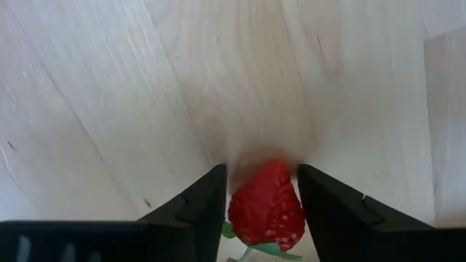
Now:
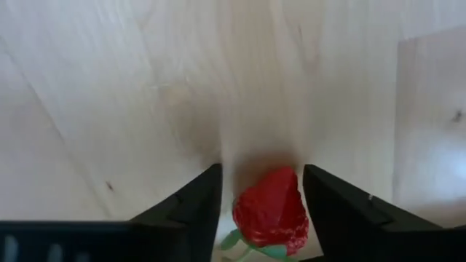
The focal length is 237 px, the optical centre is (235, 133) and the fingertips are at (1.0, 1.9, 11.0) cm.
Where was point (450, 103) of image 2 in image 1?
out of view
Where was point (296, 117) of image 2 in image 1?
[318, 121]
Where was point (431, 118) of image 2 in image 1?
out of view
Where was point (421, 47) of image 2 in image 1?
[450, 43]
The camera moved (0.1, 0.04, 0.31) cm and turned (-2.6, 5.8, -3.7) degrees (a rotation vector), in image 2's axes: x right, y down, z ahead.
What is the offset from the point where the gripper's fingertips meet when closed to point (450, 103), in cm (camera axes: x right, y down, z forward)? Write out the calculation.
In image 1: out of view, so can't triangulate
Estimated depth ≈ 10.1 cm
Right of the camera = (x - centre x) × depth / focal length = (450 - 235) × 10.1 / 237 = 9.2 cm
Down from the camera = (y - centre y) × depth / focal length = (103 - 133) × 10.1 / 237 = -1.3 cm
From the fingertips = (right, down, depth) - fingertips = (9.2, -1.3, 10.1) - (1.0, 1.9, 11.0) = (8.2, -3.2, -0.9) cm
Between the fingers? no
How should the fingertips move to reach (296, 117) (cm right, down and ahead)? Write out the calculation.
In image 1: (318, 121)
Lens distortion: small
Without the rotation = (318, 121) rotated by (2.6, -5.8, 3.7) degrees = (293, 115)
Shift in x = 293 - 296 = -3 px, too small to triangulate
Estimated depth ≈ 9.7 cm
Right of the camera = (x - centre x) × depth / focal length = (296 - 235) × 9.7 / 237 = 2.5 cm
Down from the camera = (y - centre y) × depth / focal length = (117 - 133) × 9.7 / 237 = -0.7 cm
From the fingertips = (right, down, depth) - fingertips = (2.5, -0.7, 9.7) - (1.0, 1.9, 11.0) = (1.5, -2.6, -1.3) cm
Between the fingers? no
